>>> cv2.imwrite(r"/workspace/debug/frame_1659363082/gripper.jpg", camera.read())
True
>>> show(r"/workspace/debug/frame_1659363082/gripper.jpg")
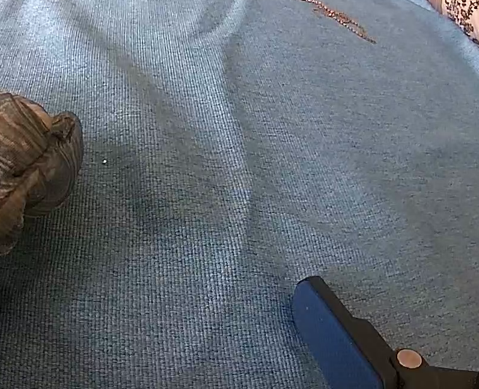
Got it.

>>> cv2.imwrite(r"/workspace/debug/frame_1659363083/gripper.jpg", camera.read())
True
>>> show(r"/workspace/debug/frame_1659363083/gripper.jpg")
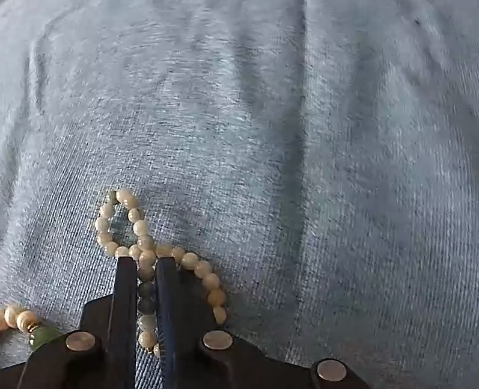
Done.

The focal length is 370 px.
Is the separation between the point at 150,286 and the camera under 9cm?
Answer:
no
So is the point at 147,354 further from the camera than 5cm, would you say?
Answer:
yes
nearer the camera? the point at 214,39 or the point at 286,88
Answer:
point at 286,88
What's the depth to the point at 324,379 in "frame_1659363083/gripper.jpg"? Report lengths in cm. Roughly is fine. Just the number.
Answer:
7
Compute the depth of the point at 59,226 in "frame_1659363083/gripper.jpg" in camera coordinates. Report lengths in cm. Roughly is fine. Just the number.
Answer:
14
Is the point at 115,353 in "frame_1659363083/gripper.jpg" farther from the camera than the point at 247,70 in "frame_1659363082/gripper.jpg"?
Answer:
no
